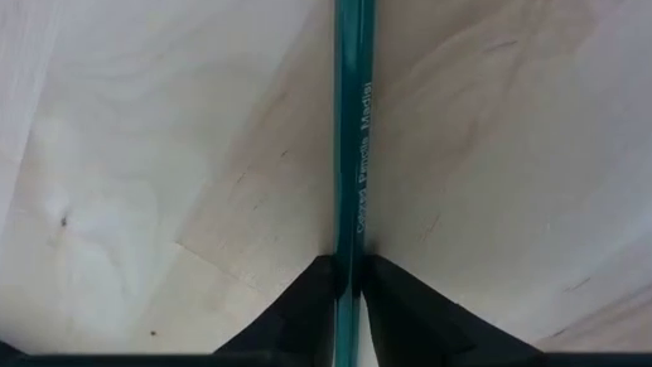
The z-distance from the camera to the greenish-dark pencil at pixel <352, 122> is 8.1 centimetres.
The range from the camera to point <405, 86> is 7.7 centimetres.
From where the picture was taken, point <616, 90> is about 7.5 centimetres away.
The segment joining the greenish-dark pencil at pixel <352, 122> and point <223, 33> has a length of 3.0 centimetres.
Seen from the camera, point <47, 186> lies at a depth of 10.0 centimetres.
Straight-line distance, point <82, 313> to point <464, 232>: 11.3 centimetres.
